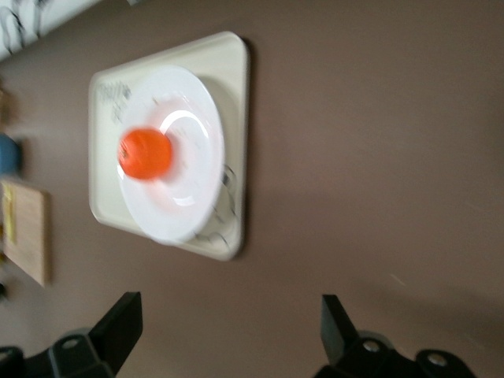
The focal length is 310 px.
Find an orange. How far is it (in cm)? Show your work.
Position in the image: (144, 153)
Endpoints: (118, 153), (172, 153)
Apparent span = 172 - 118 = 54 px
Real span ≈ 7.0 cm
Depth = focal length × real span / apparent span = 310 × 7.0 / 54 = 40.2 cm
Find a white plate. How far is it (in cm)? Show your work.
Position in the image: (170, 206)
Endpoints: (162, 243), (181, 67)
Apparent span = √((181 - 162)² + (243 - 67)²) = 177 px
Real span ≈ 24.4 cm
Depth = focal length × real span / apparent span = 310 × 24.4 / 177 = 42.7 cm
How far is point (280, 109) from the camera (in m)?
0.33
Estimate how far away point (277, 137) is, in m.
0.33
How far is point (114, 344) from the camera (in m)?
0.12
